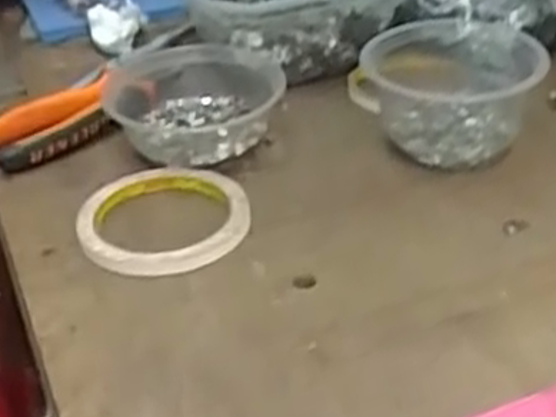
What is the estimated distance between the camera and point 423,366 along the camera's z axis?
470 millimetres

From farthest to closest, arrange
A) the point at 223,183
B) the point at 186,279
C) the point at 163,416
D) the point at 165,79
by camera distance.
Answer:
the point at 165,79, the point at 223,183, the point at 186,279, the point at 163,416

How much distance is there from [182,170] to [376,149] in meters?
0.125

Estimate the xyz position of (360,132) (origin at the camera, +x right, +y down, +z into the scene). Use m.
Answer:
(0.055, -0.050, 0.646)

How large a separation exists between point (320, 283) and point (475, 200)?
4.72 inches

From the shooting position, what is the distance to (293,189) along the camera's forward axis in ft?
2.052

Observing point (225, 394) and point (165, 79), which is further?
point (165, 79)

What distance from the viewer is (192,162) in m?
0.611

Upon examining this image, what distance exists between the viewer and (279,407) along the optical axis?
460mm

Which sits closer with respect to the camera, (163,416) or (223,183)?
(163,416)

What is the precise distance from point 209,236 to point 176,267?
0.026m

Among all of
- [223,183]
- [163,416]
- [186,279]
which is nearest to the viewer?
[163,416]

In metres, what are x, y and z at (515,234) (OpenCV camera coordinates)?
(0.137, 0.015, 0.560)

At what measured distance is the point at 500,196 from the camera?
0.586m

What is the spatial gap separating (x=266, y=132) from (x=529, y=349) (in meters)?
0.242

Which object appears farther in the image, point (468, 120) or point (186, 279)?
point (468, 120)

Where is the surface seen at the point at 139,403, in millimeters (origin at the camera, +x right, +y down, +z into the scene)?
(-63, 89, 462)

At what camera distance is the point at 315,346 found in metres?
0.487

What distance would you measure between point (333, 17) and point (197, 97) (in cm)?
11.3

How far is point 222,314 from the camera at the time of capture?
0.504 metres

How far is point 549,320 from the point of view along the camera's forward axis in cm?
49.0

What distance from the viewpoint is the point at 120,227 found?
58.0cm

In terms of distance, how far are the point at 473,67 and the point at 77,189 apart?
1.026 feet
